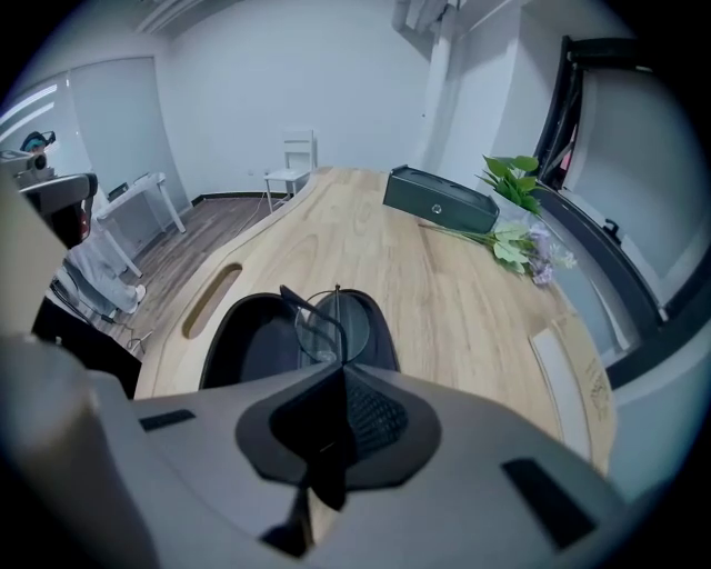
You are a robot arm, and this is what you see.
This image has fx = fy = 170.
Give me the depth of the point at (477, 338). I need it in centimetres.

17 centimetres.

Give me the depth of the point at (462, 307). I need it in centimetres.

20 centimetres.

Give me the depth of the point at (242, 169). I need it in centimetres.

174 centimetres.

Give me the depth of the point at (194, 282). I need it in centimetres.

19 centimetres.

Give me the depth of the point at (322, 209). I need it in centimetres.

34 centimetres.

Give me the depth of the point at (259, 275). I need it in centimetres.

21 centimetres.

